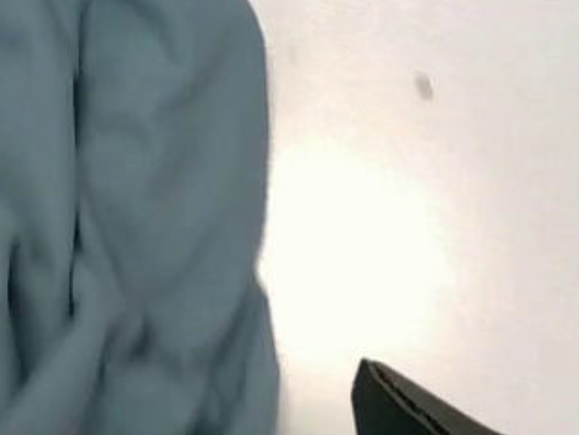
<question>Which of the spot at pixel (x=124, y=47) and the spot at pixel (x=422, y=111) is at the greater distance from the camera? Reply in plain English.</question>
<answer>In terms of distance to the camera, between the spot at pixel (x=124, y=47) and the spot at pixel (x=422, y=111) the larger belongs to the spot at pixel (x=422, y=111).</answer>
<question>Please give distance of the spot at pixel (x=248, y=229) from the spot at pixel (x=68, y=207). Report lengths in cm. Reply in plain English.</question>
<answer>The estimated distance from the spot at pixel (x=68, y=207) to the spot at pixel (x=248, y=229) is 7.1 cm.</answer>
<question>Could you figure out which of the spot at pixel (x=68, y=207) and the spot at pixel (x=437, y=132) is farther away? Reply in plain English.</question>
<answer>Of the spot at pixel (x=68, y=207) and the spot at pixel (x=437, y=132), the one with the larger depth is the spot at pixel (x=437, y=132).</answer>
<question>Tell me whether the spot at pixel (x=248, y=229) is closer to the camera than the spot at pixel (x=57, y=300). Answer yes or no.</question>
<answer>no</answer>
